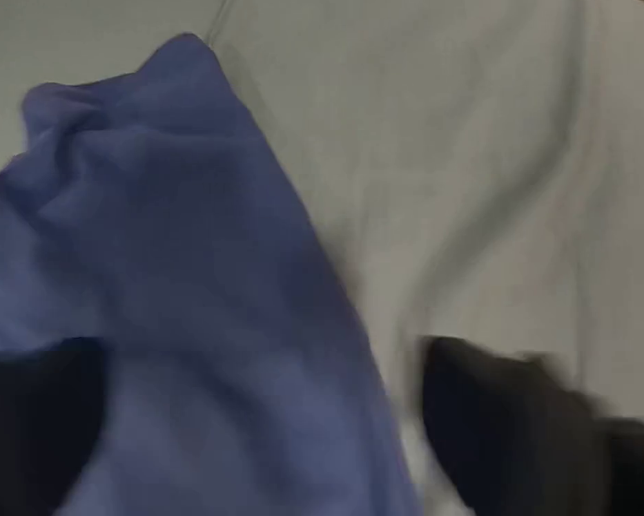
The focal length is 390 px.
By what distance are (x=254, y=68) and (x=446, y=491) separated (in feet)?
0.799

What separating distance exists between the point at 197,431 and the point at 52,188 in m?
0.164

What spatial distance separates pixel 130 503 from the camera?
0.473ft

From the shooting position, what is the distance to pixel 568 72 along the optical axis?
0.214 meters

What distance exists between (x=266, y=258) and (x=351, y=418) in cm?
7.9

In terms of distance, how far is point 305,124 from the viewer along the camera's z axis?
20.1cm

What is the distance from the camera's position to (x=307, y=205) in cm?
18.7

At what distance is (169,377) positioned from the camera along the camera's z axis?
0.161m

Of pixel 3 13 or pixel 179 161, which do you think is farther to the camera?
pixel 3 13

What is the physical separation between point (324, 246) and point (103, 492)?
0.513ft

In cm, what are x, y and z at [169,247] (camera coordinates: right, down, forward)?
(-7.1, -0.3, 17.4)

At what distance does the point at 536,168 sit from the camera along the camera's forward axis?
0.193 meters

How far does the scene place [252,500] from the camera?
0.483 feet

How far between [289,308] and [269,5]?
0.208 metres

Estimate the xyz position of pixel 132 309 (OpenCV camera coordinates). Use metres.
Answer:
(-0.091, 0.028, 0.179)

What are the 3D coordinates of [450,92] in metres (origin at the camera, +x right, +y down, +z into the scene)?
(0.077, -0.091, 0.207)

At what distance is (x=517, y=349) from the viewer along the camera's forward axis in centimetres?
16.7

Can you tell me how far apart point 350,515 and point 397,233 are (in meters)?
0.126

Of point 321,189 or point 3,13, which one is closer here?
point 321,189

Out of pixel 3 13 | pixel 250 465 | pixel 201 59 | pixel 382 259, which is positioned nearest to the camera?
pixel 250 465

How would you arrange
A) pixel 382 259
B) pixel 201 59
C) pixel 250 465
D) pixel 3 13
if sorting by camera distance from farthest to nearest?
pixel 3 13 > pixel 201 59 > pixel 382 259 > pixel 250 465

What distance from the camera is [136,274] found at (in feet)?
0.591

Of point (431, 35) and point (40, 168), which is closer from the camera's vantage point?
point (40, 168)
